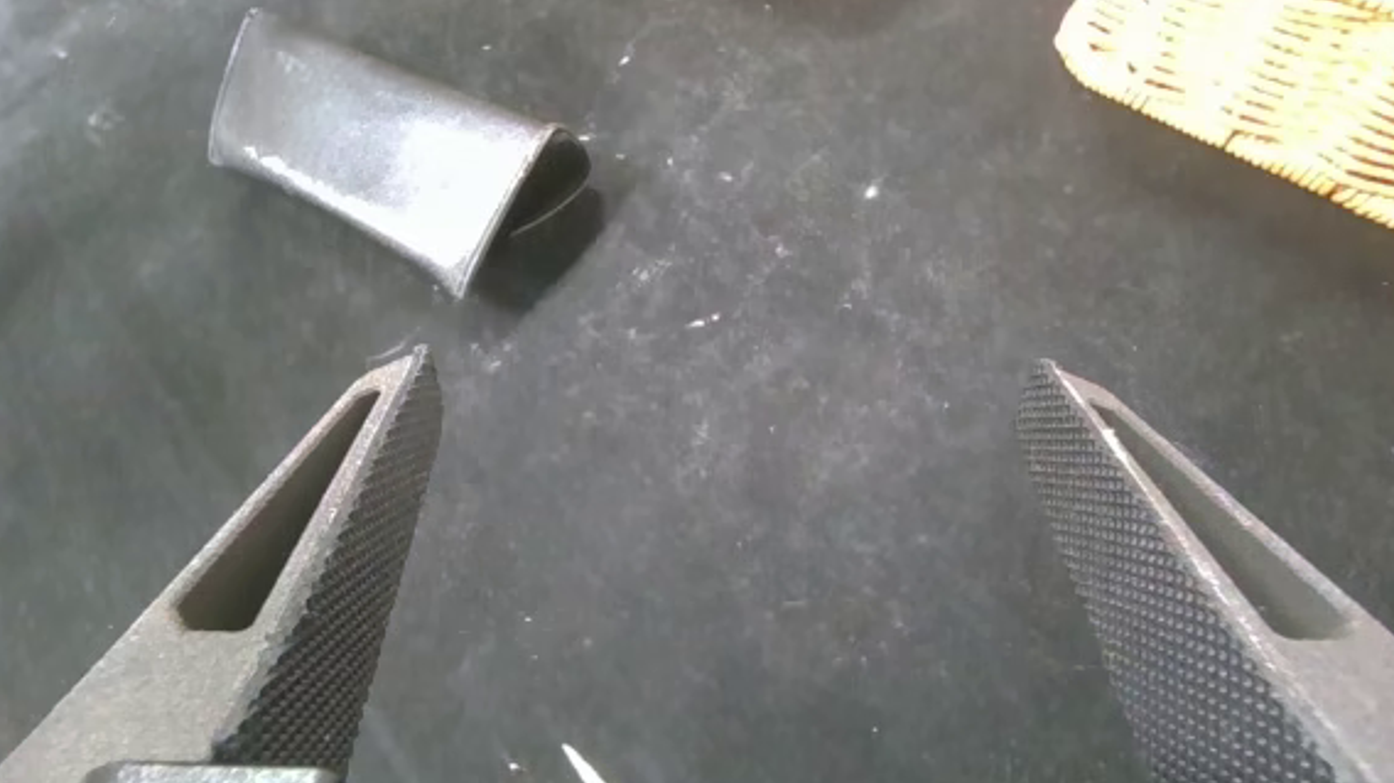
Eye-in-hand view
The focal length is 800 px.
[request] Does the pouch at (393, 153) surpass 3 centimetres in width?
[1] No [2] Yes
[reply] [2]
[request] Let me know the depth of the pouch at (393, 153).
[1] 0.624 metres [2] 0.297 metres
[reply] [2]
